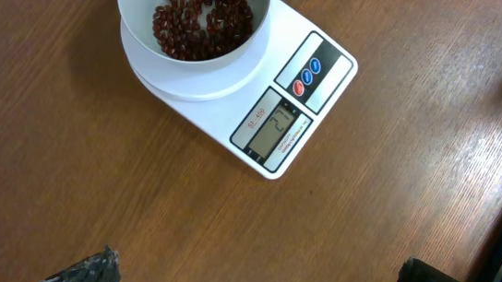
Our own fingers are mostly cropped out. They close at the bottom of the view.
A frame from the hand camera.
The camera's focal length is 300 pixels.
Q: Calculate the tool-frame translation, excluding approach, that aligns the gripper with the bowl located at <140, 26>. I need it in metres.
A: 0.11 metres to the left, 0.07 metres up
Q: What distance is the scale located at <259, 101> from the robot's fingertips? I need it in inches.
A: 9 inches
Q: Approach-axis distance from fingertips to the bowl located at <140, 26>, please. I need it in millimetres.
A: 212 millimetres
